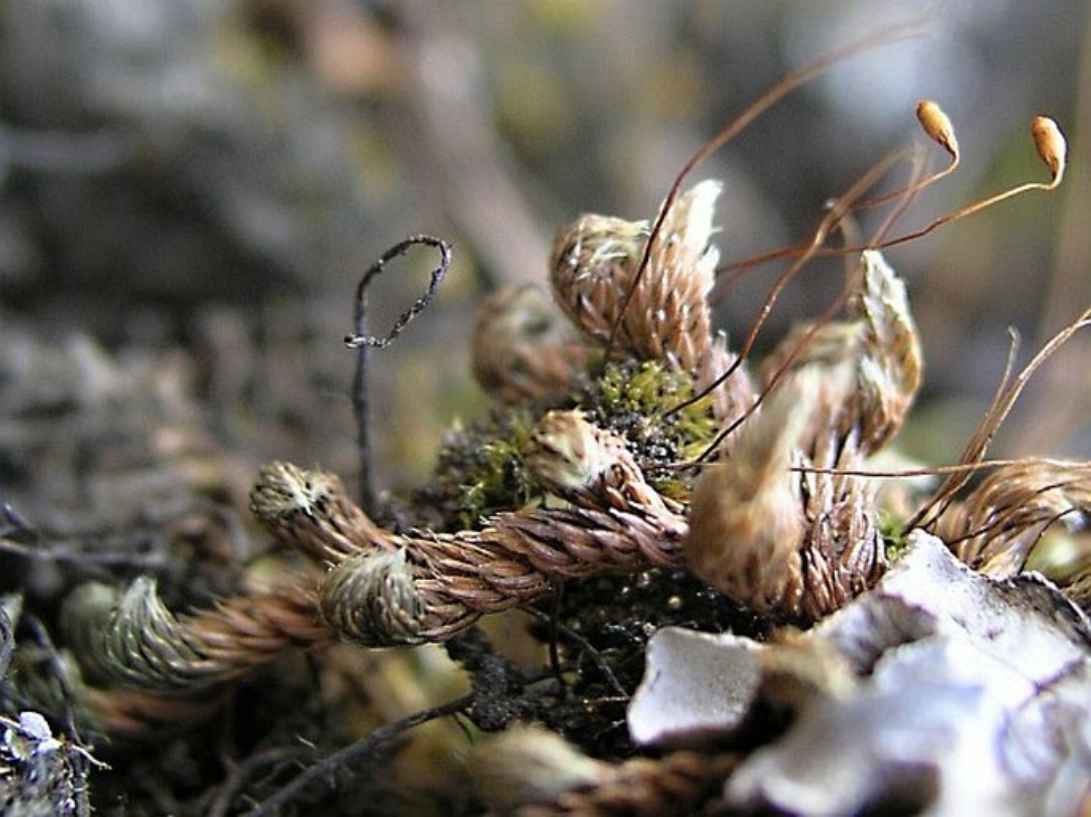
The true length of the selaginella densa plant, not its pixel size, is 1 inch.
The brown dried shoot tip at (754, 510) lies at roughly 2 inches from the camera.
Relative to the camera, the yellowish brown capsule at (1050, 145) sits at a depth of 2 inches.
